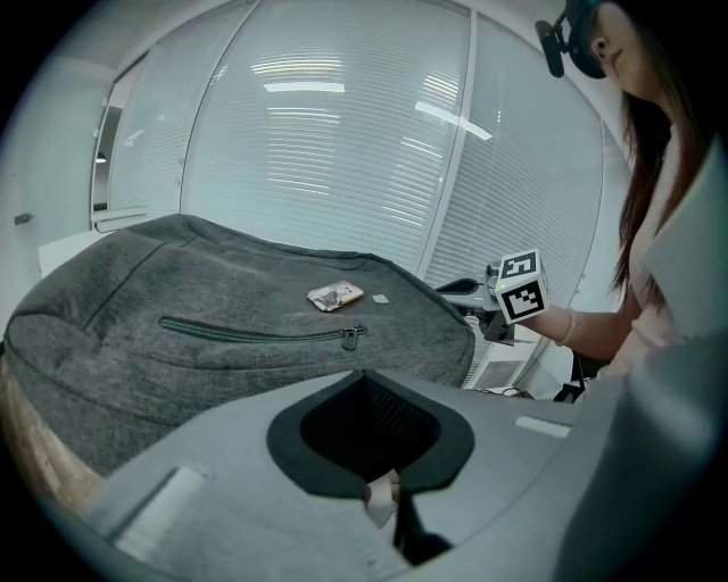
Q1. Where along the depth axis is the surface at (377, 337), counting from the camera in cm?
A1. 16.8 centimeters.

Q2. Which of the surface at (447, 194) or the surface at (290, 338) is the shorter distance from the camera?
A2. The surface at (290, 338).

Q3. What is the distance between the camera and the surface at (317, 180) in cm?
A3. 53.1 centimeters.

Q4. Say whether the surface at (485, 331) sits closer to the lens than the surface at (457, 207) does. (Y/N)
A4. Y.

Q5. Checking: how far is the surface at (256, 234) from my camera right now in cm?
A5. 59.5 centimeters.

